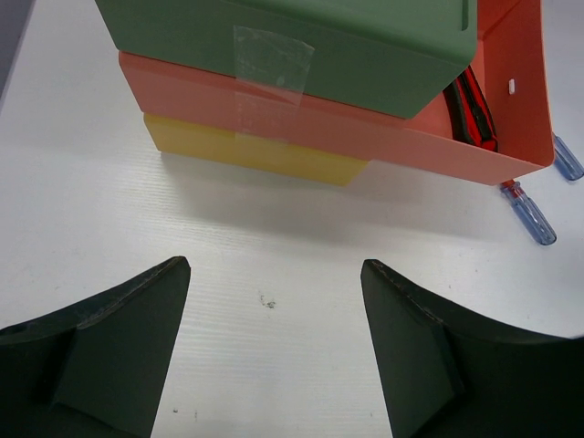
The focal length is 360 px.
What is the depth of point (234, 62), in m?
0.21
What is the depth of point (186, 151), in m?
0.35
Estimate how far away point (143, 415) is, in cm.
10.5
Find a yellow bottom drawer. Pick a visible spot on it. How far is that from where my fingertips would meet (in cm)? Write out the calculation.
Where the fingertips would meet: pixel (275, 265), depth ~ 14.9 cm
Yellow bottom drawer: pixel (179, 137), depth ~ 31.8 cm
Forward = object depth - fingertip depth = 31.8 - 14.9 = 16.9 cm
Right of the fingertips ~ -9.2 cm
Down from the fingertips ~ -9.5 cm
Total distance = sqrt(forward**2 + right**2 + down**2) = sqrt(16.9**2 + (-9.2)**2 + (-9.5)**2) = 21.5 cm
